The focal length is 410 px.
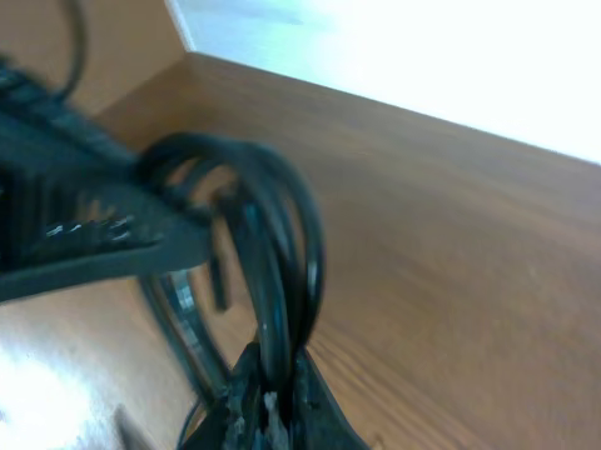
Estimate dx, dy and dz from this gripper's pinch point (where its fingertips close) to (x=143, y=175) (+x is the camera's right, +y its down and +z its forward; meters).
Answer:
(-0.045, -0.050, 0.029)

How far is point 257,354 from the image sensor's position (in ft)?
0.282

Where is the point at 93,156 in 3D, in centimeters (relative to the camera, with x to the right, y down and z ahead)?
(-5.9, -1.9, 11.3)

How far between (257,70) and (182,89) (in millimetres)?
177

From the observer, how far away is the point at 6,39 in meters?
0.745

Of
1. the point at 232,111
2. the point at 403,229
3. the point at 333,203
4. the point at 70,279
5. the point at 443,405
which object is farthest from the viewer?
the point at 232,111

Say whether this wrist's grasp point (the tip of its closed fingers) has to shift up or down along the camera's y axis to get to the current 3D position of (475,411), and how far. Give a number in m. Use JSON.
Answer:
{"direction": "down", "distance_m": 0.136}

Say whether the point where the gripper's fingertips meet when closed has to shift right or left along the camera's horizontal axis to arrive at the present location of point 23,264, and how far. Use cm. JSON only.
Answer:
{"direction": "left", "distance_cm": 7.9}

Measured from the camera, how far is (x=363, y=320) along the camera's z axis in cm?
45.5

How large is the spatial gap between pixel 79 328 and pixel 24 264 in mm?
477

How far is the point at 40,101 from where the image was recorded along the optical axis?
118 mm

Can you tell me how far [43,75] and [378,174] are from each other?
0.721 meters

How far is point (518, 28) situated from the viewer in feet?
1.608

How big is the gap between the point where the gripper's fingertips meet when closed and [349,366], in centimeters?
35.3

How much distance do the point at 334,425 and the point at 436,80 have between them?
63.8 cm

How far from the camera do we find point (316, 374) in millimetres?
78

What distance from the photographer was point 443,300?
0.453m

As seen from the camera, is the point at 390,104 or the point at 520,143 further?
the point at 390,104

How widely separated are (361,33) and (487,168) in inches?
11.41

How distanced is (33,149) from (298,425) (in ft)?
0.309

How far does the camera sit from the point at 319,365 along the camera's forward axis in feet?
1.413

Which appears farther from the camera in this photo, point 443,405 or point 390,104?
point 390,104

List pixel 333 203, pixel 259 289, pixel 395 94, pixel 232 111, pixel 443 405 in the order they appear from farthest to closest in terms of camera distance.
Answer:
1. pixel 232 111
2. pixel 395 94
3. pixel 333 203
4. pixel 443 405
5. pixel 259 289

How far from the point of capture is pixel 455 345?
0.419 m

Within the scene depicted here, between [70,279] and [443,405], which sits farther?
[443,405]

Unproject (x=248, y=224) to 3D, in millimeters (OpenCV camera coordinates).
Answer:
(-12, 0, 95)

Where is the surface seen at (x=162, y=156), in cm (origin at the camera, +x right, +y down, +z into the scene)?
(-4.3, -2.1, 12.3)
